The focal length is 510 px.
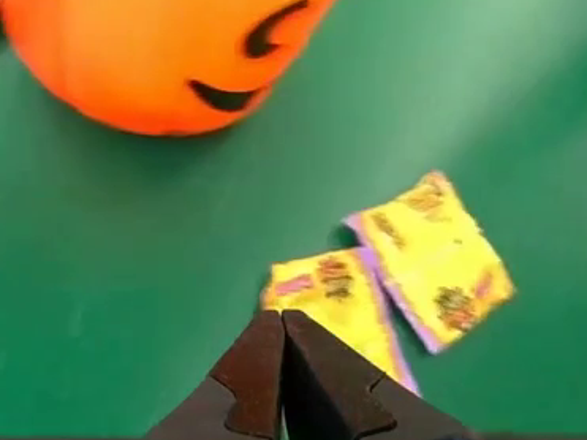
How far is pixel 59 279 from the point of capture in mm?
221

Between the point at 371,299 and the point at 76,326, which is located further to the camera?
the point at 371,299

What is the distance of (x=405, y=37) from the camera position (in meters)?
0.39

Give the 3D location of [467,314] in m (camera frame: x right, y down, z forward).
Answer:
(0.092, 0.051, 0.284)

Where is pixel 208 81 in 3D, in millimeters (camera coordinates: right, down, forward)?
(-36, -57, 213)

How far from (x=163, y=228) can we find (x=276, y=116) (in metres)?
0.10

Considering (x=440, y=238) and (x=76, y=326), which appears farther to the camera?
(x=440, y=238)

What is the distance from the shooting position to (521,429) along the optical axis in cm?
27.0

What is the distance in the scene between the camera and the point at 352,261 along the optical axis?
270mm

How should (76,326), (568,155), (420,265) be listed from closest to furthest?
(76,326) < (420,265) < (568,155)

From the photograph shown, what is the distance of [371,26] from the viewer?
38.1 cm

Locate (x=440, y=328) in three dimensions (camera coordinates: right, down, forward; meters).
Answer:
(0.076, 0.057, 0.274)

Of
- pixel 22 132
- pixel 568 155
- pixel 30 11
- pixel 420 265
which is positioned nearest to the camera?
pixel 30 11

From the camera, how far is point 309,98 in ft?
1.07

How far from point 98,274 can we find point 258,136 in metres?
0.12

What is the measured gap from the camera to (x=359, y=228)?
0.921ft

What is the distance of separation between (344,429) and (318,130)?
267 mm

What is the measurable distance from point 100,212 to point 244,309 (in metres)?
0.09

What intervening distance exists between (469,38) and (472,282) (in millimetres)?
214

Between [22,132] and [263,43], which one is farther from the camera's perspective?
[22,132]

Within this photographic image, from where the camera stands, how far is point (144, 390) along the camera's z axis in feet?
0.70

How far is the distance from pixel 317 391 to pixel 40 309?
18.0cm

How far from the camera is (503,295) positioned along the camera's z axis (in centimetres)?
30.0
